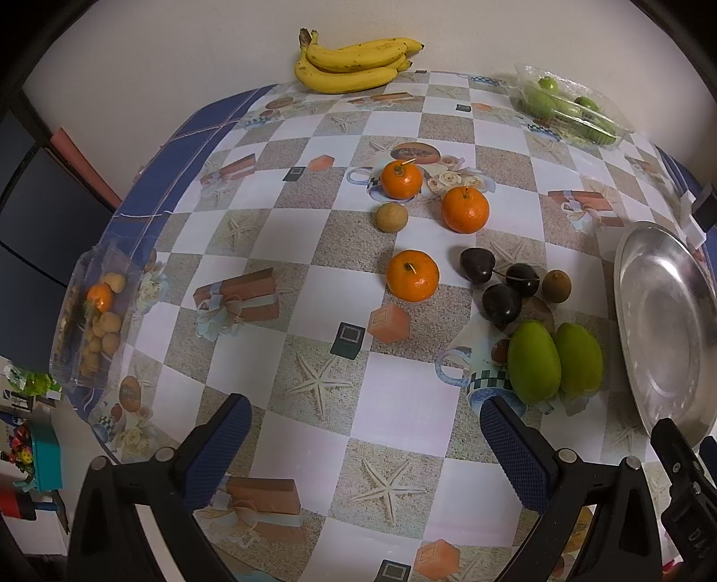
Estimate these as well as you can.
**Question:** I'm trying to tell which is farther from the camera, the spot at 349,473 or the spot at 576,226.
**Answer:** The spot at 576,226.

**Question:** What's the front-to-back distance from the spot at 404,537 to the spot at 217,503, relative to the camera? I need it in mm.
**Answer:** Roughly 23 millimeters.

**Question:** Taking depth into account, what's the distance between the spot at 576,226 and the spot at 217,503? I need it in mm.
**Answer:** Roughly 409 millimeters.

